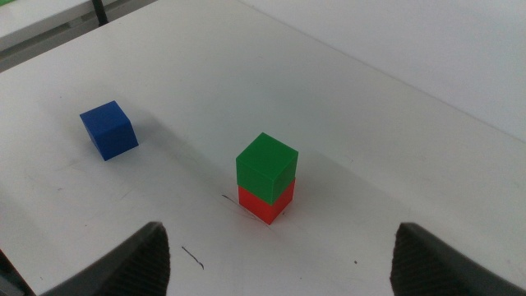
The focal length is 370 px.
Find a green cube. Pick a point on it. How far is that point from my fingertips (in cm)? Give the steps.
Where the fingertips would meet: pixel (280, 250), depth ≈ 11.9 cm
Green cube: pixel (267, 160), depth ≈ 38.8 cm
Forward = object depth − fingertip depth = 38.8 − 11.9 = 26.9 cm
Right of the fingertips ≈ 0.3 cm
Down from the fingertips ≈ -2.1 cm
Distance = √(forward² + right² + down²) = √(26.9² + 0.3² + (-2.1)²) = 27.0 cm
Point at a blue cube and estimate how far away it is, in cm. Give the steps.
Location: (107, 122)
Edge pixels: (99, 107), (121, 153)
Span in the image = √((121 − 99)² + (153 − 107)²) = 51 px
Physical span ≈ 6.8 cm
Depth = focal length × physical span / span in the image = 370 × 6.8 / 51 = 49.3 cm
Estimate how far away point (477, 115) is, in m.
0.599
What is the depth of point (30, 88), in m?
0.606
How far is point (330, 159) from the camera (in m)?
0.529
